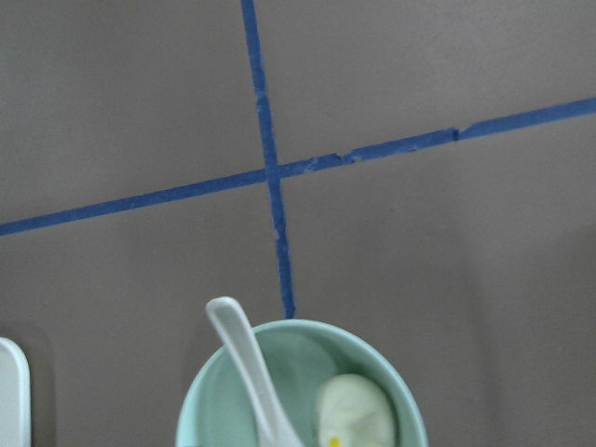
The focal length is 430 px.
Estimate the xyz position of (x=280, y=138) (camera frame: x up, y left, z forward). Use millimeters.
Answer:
(62, 14, 317)

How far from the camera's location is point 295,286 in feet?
0.982

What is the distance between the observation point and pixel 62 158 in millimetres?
359

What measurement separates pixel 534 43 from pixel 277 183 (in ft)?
0.644

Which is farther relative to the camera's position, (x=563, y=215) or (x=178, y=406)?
(x=178, y=406)

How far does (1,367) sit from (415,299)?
0.328 metres

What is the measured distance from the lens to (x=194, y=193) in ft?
1.071

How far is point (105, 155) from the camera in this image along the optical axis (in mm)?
350

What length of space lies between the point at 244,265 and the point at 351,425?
0.127 m

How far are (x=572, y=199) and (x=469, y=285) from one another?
0.082 m

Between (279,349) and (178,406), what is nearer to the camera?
(279,349)

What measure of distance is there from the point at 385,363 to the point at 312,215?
113 mm

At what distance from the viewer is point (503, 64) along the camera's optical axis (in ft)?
0.942

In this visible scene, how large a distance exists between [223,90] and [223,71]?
16mm

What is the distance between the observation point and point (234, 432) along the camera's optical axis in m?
0.272

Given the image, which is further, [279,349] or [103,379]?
[103,379]

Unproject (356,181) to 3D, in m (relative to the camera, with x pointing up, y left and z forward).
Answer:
(0.029, -0.040, 0.300)

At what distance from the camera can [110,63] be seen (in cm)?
36.1

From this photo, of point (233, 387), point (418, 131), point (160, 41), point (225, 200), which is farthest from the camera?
point (160, 41)

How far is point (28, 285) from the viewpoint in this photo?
351mm

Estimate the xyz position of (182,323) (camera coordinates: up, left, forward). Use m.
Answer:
(-0.074, 0.085, 0.315)

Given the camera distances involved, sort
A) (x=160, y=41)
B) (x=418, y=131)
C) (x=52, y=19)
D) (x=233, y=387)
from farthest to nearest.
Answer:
(x=52, y=19) > (x=160, y=41) > (x=418, y=131) > (x=233, y=387)

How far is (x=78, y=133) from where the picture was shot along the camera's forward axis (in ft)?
1.178
